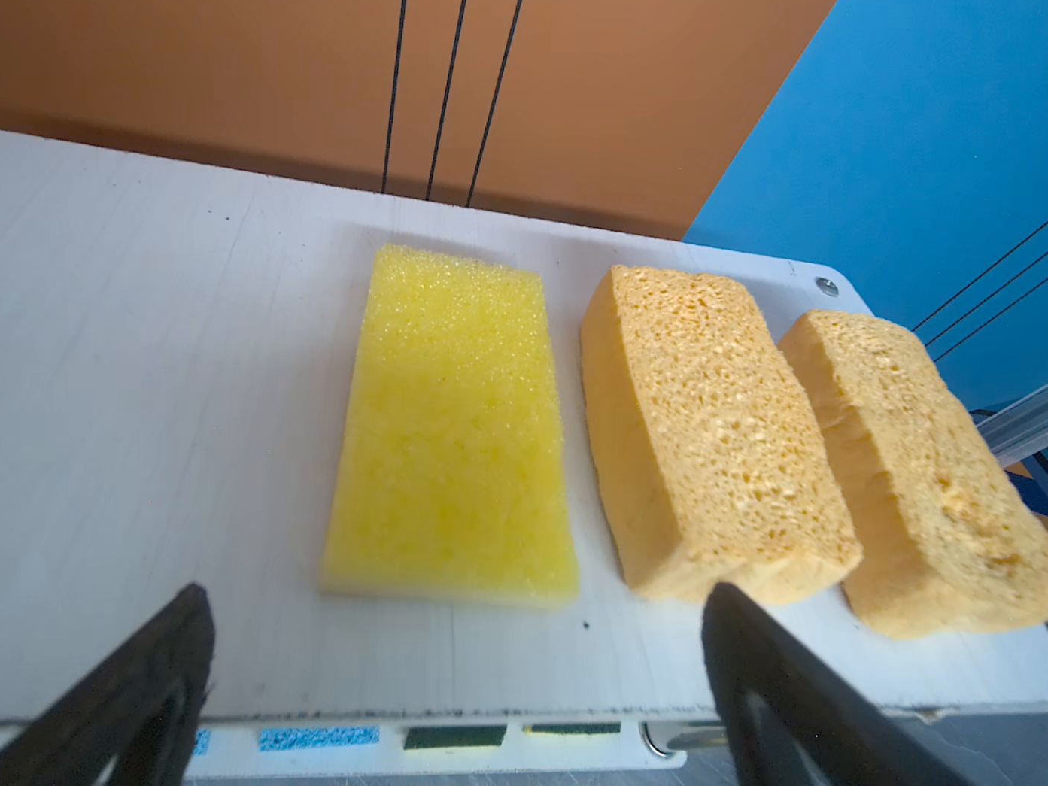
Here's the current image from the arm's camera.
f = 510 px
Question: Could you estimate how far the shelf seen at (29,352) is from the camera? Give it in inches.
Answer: 6.4

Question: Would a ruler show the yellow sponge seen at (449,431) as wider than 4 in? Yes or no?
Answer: No.

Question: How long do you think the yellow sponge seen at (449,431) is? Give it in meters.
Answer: 0.116

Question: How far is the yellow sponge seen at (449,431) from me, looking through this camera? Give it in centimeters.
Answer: 15.2

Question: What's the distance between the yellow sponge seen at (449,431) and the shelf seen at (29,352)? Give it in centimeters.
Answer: 13.7

